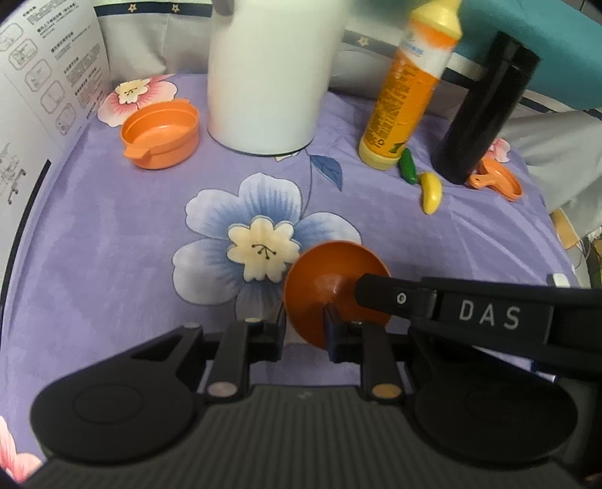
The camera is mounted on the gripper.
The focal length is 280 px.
- What depth does the camera see the spot at pixel column 307, row 5 at? Report lengths in cm. Answer in a sentence.
- It's 18 cm away.
- Tell me the distance from the viewpoint to the spot at pixel column 181, row 216. Report lengths in cm. Tell me briefly.
- Approximately 25 cm.
- What's the distance between the spot at pixel column 407, row 84 and the spot at pixel column 479, row 84? Report lengths in cm. Tell me briefly.
- Roughly 12 cm.
- Can you measure the spot at pixel column 430, row 362 to the spot at pixel column 307, row 5? Report lengths in cm. Answer in a sentence.
- The distance is about 27 cm.
- For this image, determine the depth of the spot at pixel column 227, row 444. Report lengths in cm. Answer in a sentence.
- It's 4 cm away.
- Please tell me the depth of the spot at pixel column 430, row 362 as seen from the camera. Report lengths in cm. Tell me briefly.
- 7 cm from the camera.
